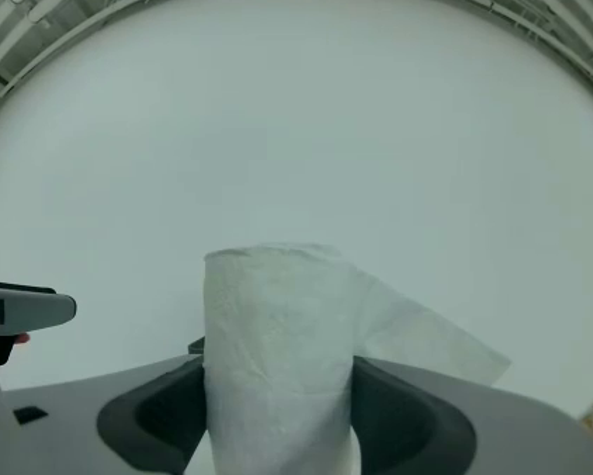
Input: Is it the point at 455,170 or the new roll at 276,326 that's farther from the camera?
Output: the point at 455,170
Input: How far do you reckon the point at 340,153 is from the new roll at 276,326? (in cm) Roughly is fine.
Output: 35 cm
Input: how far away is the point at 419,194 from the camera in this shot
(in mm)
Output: 348 mm
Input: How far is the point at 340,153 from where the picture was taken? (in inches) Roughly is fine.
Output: 14 in
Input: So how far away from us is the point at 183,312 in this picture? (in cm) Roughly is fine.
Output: 31 cm
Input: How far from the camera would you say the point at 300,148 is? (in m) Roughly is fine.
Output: 0.37 m
